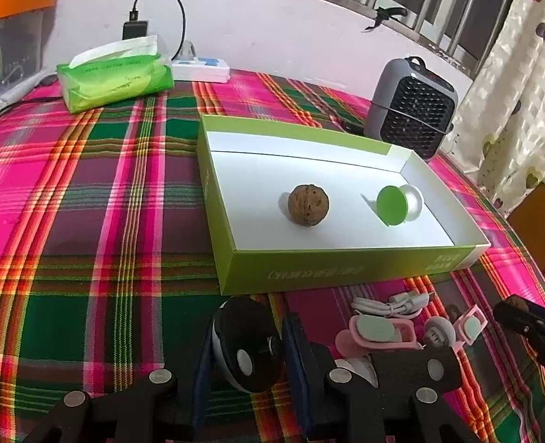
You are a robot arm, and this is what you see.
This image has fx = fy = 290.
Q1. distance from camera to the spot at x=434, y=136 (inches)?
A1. ~13.1 inches

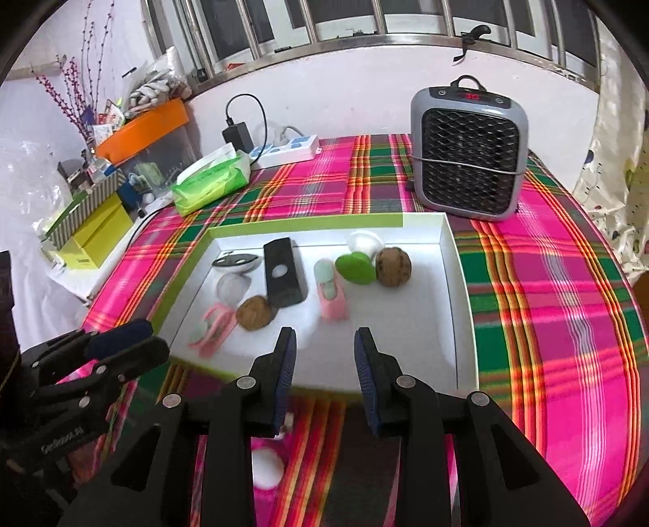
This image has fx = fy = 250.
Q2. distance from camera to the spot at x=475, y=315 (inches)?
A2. ~6.3 inches

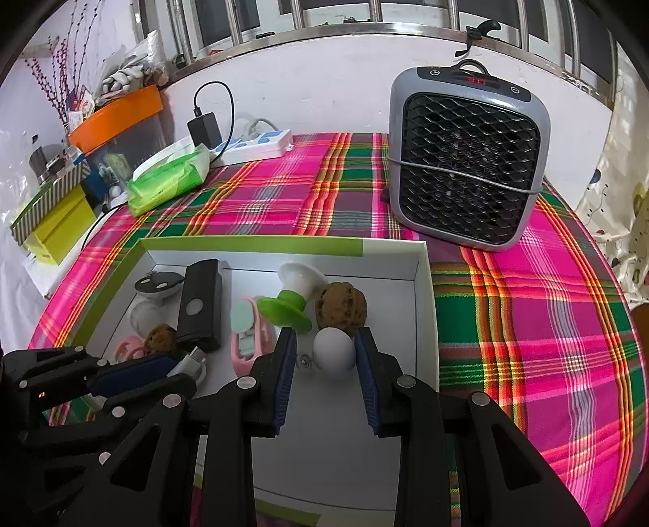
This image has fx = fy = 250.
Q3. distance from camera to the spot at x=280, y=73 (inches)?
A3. ~14.2 inches

